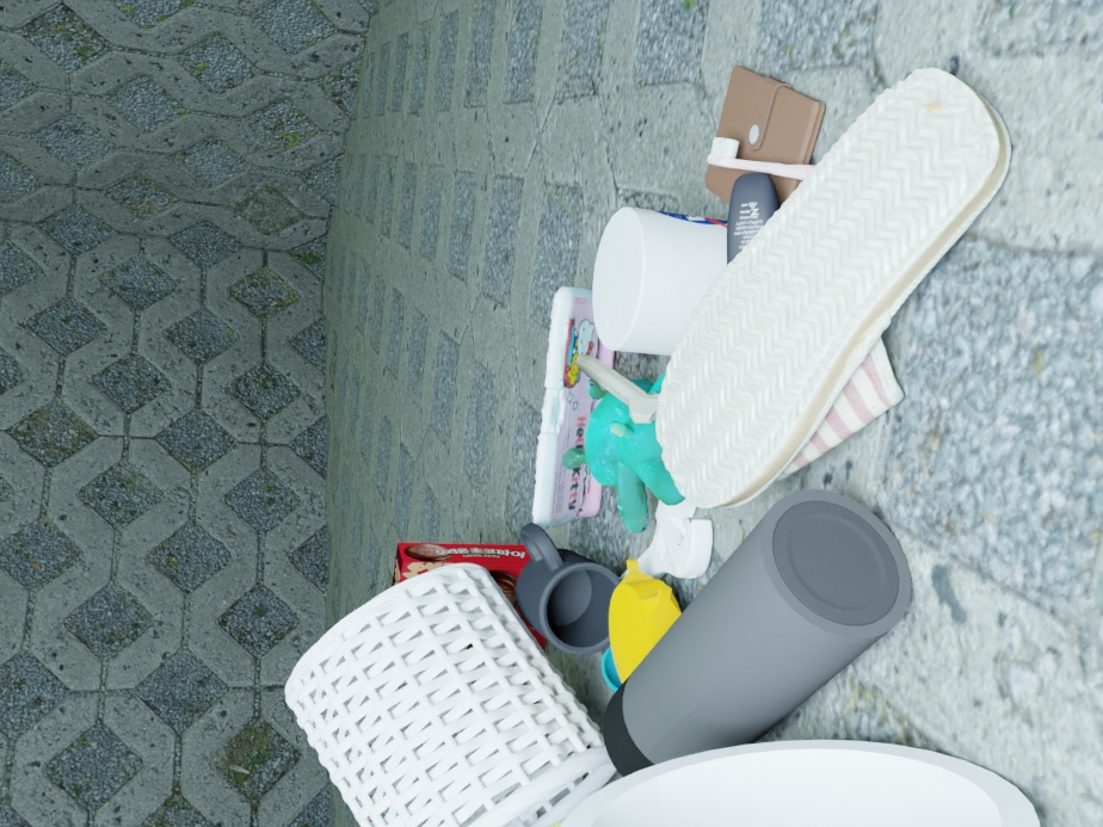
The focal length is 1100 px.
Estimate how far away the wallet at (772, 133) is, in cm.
70.6
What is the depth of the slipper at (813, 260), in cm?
57.2
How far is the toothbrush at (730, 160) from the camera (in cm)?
64.4
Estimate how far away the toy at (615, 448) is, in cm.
79.8
